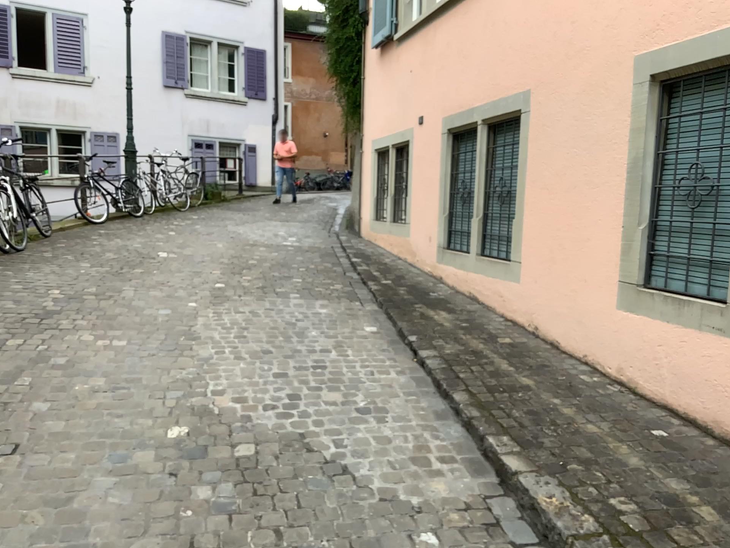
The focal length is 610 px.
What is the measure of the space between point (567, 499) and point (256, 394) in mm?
1655

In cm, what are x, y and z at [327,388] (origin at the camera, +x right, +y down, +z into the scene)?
(-21, 64, 343)

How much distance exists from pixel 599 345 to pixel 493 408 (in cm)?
90

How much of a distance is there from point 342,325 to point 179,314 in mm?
1226

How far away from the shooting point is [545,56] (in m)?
4.15

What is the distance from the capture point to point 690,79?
10.2 ft

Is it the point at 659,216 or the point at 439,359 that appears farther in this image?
the point at 439,359

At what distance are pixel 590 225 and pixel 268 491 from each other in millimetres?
2441

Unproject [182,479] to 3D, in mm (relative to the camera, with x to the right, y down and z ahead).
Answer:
(-730, 822, 2448)

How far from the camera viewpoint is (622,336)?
3448 mm

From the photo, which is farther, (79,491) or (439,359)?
(439,359)

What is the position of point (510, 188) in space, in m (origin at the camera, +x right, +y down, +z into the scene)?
(1.12, -0.66, 4.75)

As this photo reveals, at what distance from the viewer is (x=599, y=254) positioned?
11.9ft

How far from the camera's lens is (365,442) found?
286cm

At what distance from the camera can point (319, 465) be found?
2.64 metres

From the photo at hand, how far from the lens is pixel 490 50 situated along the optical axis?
16.3ft

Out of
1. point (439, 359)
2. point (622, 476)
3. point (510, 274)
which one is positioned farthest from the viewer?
point (510, 274)

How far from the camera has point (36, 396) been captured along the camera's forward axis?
3.03 metres

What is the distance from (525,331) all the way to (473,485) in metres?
2.09

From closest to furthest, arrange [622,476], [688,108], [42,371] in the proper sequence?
[622,476] → [688,108] → [42,371]

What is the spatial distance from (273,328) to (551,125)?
2.37 meters

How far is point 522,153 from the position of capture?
4.46 metres

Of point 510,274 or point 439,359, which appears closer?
point 439,359
